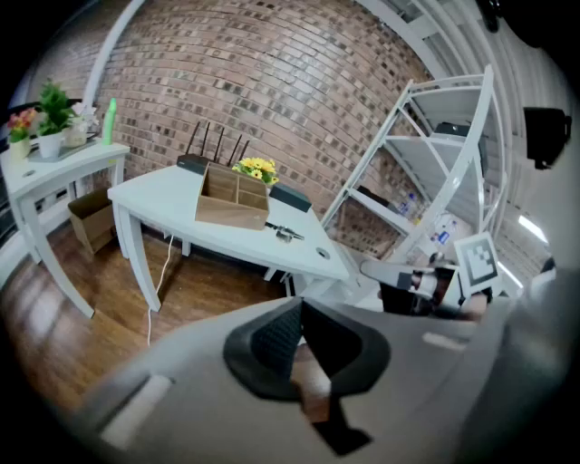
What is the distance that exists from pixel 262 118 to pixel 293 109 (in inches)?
7.06

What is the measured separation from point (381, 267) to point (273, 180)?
512mm

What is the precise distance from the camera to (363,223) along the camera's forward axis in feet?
3.555

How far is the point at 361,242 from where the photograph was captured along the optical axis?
119.5cm

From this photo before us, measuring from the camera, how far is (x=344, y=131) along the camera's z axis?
705 mm

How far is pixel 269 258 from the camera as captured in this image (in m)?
0.359

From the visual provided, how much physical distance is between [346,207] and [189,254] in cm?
130.7

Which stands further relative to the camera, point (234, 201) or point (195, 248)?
point (195, 248)

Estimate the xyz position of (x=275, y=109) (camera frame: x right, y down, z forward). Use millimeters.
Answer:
(-94, -669, 606)

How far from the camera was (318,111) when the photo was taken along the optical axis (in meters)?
0.633

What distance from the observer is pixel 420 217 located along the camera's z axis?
0.603 m

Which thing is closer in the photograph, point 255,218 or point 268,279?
point 255,218

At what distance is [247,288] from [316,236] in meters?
0.763

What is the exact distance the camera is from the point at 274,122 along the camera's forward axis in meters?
0.646

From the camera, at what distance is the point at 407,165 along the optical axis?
78.4cm

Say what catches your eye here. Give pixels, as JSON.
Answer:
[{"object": "container", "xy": [233, 198]}]

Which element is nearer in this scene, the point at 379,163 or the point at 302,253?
the point at 302,253

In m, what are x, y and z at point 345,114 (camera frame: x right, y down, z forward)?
(0.318, -0.697, 0.647)
